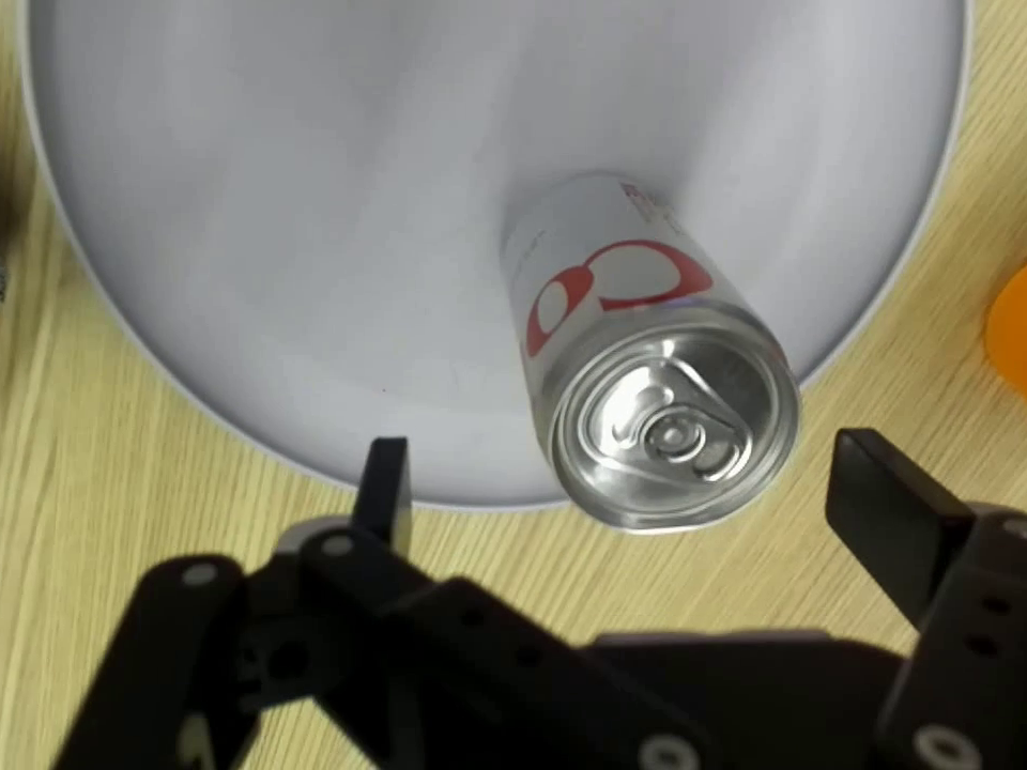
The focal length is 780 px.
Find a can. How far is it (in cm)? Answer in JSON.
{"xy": [663, 391], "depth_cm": 16.1}
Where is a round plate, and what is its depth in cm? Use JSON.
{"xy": [297, 148], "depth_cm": 23.8}
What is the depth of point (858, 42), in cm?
22.4
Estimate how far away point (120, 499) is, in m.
0.307
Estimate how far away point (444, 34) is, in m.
0.223
